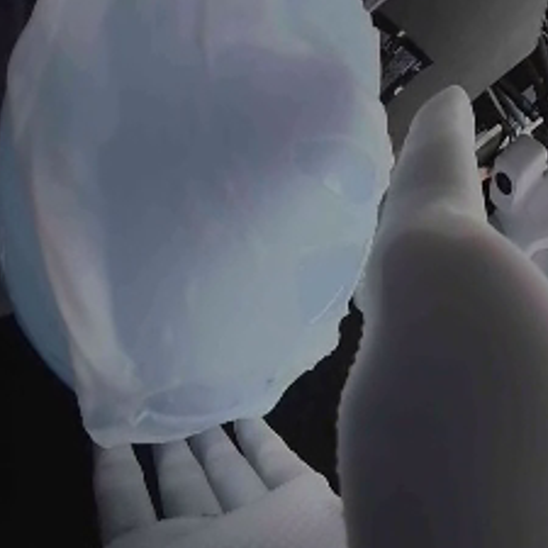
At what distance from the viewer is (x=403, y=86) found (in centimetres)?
39.2

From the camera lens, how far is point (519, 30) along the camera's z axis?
1.217ft

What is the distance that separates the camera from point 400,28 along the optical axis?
11.54 inches

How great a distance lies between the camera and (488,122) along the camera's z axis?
125.9 cm

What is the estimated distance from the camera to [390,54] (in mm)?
322

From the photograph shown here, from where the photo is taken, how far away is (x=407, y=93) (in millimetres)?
419

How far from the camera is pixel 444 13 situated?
0.963ft

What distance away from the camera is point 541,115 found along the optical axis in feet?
1.90
